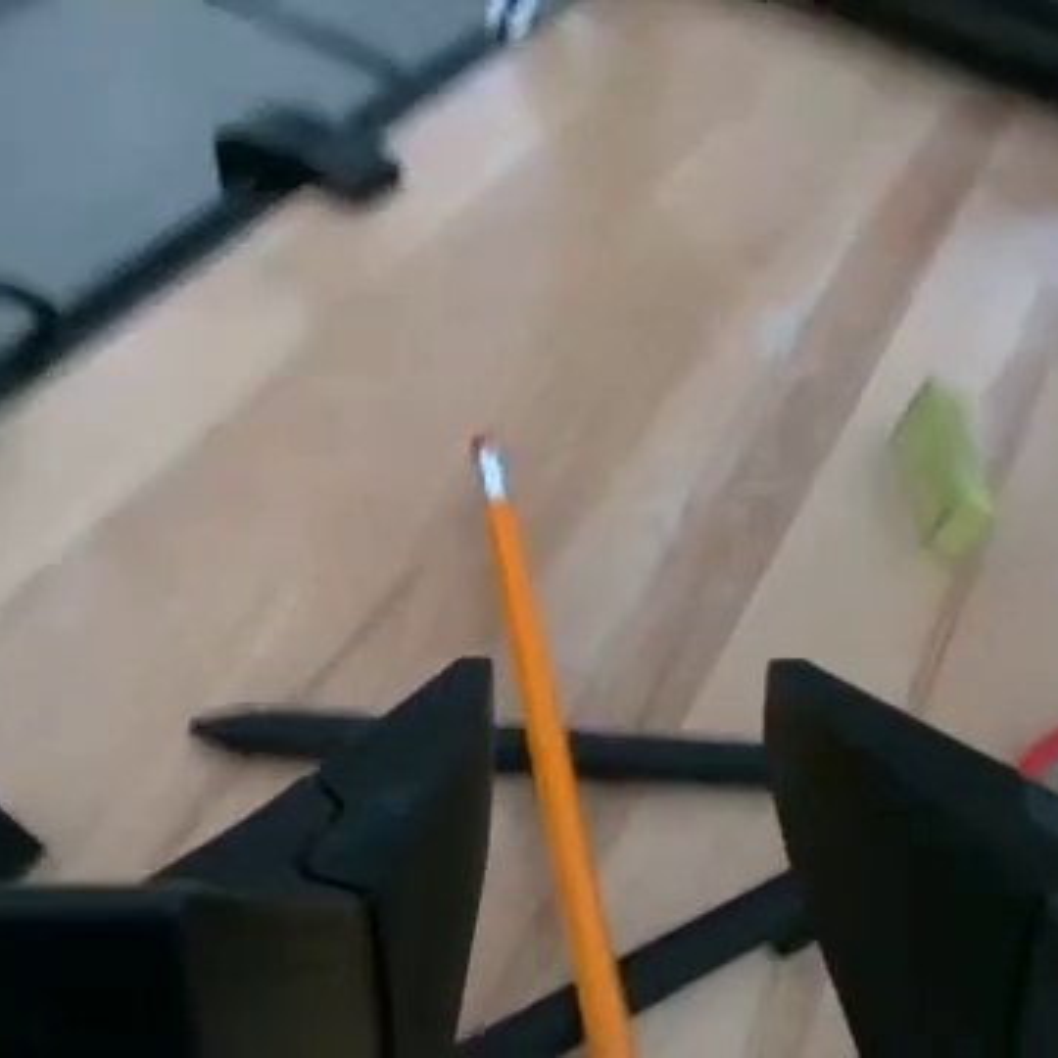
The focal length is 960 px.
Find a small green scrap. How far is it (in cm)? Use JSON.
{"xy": [941, 468], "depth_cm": 24.7}
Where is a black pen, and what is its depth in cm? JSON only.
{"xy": [618, 756], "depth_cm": 19.6}
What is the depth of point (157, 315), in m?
0.27
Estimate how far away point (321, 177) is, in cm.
30.3
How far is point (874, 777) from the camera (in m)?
0.08
